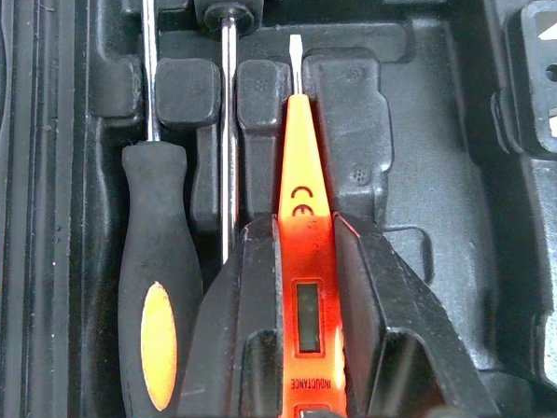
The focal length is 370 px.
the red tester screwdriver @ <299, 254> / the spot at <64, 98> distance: 8 cm
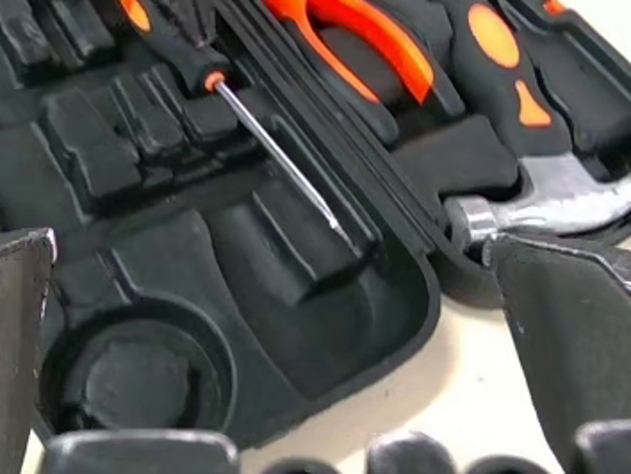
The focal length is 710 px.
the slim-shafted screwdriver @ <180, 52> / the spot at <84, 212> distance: 8 cm
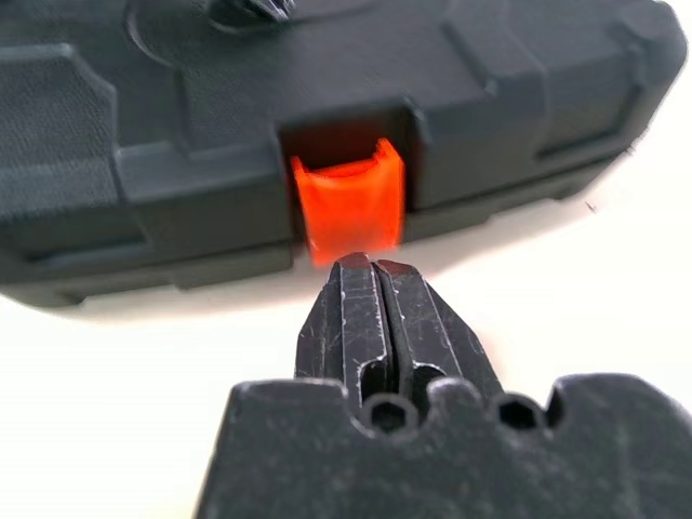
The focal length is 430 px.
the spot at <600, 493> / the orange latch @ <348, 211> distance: 8 cm
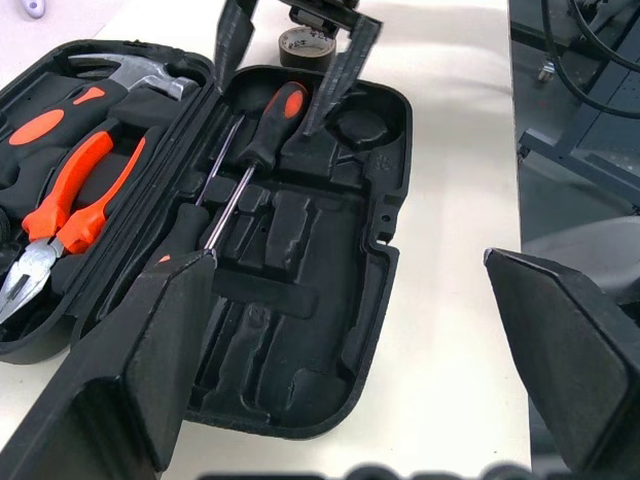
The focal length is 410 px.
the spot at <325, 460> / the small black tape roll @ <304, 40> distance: 32 cm
